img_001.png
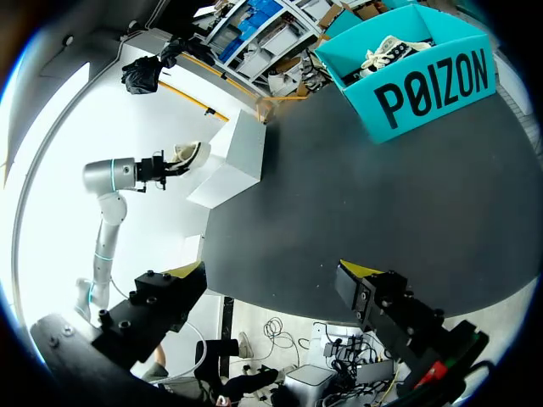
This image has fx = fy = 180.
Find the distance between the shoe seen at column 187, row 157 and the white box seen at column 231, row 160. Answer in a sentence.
I get 160 mm.

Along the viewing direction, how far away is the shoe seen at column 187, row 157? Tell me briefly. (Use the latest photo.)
Roughly 545 mm.

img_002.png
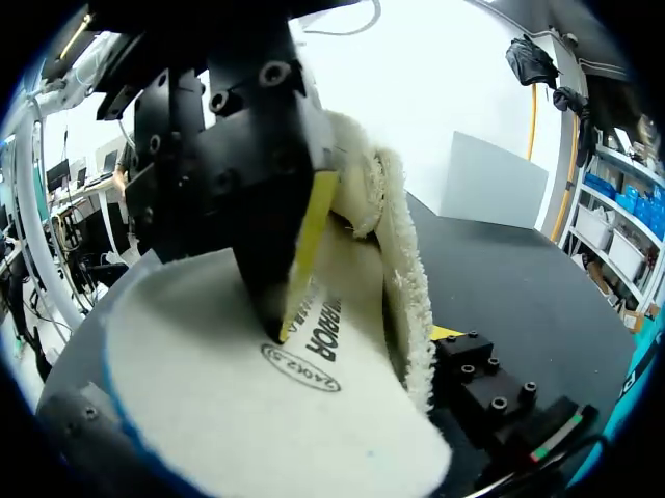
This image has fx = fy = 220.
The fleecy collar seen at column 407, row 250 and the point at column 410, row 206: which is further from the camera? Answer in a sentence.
The point at column 410, row 206 lies farther out.

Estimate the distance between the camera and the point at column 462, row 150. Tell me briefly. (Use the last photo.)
About 267 mm from the camera.

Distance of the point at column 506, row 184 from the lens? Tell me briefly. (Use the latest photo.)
Estimated at 291 mm.

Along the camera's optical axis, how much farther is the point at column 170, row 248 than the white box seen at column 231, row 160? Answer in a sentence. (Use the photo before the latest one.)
The point at column 170, row 248 sits 870 mm further back.

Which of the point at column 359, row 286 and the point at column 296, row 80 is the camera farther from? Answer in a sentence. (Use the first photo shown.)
The point at column 296, row 80 is the more distant one.

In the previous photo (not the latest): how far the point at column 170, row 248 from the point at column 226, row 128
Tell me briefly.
Estimated: 1235 mm.

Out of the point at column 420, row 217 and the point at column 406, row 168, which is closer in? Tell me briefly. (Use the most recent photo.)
the point at column 420, row 217

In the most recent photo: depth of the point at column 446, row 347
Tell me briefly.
About 66 mm.

